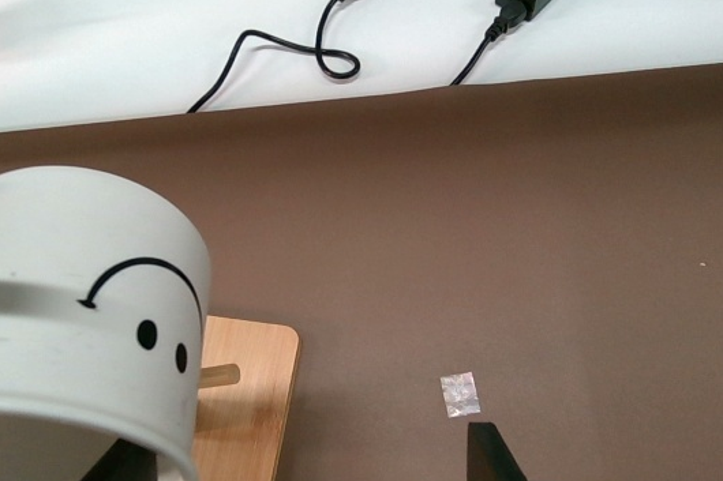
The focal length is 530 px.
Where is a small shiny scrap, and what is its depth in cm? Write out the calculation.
Location: (461, 393)
Edges: (456, 373), (465, 416)
Apparent size = √((465 - 456)² + (416 - 373)²) = 44 px
True size ≈ 3.1 cm
Depth = focal length × true size / apparent size = 530 × 3.1 / 44 = 37.3 cm
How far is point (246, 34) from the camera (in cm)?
54.5
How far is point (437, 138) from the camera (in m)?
0.485
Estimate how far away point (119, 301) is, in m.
0.143
